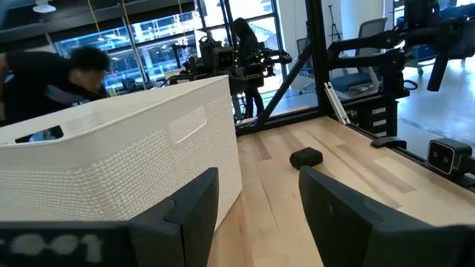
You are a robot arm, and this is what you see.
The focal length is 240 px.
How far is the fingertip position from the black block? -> 41.1 cm
